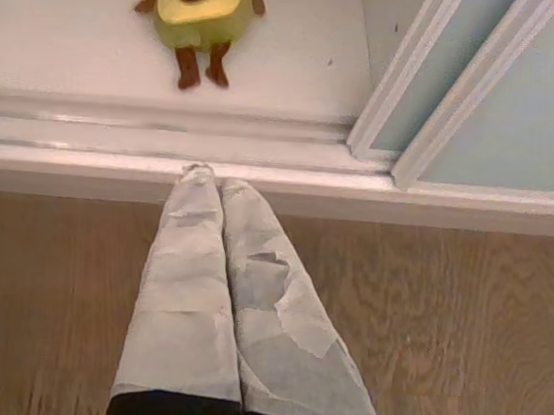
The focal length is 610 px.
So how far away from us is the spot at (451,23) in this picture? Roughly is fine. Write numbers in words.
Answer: fifty-nine centimetres
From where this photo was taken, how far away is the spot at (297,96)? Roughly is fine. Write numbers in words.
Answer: eighty centimetres
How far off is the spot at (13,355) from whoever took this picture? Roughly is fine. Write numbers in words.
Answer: sixty-five centimetres
